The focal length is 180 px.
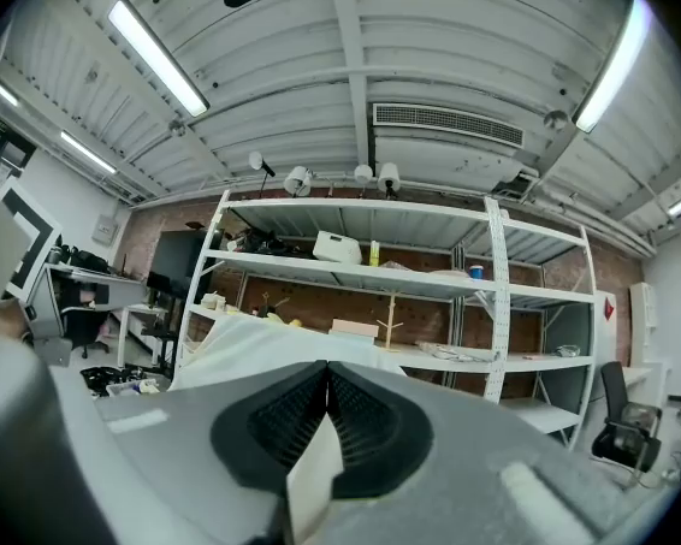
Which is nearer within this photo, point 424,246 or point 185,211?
point 424,246

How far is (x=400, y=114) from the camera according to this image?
1.077 m

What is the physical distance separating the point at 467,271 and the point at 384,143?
1.297 metres

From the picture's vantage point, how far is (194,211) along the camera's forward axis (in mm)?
2207

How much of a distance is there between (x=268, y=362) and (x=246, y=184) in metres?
2.386

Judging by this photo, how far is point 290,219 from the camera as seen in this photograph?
1.401m

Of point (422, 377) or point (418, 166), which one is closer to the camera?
point (422, 377)

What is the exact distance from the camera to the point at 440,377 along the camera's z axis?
1274 mm

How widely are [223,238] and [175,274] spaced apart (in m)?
0.660

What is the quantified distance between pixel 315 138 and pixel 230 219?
4.615 feet

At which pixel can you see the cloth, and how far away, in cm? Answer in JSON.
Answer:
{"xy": [244, 344], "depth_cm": 23.9}

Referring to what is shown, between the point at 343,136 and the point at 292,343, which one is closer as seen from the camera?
the point at 292,343

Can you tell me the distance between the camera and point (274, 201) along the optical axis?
1.158 m

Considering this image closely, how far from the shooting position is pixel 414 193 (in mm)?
1750

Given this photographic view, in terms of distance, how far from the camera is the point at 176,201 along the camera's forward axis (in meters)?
2.383

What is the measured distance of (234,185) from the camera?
1976 mm

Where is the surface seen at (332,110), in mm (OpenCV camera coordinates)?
(-48, -1471, 1321)

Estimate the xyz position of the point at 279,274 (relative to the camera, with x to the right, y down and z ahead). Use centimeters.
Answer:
(-53.4, 2.1, 154.2)
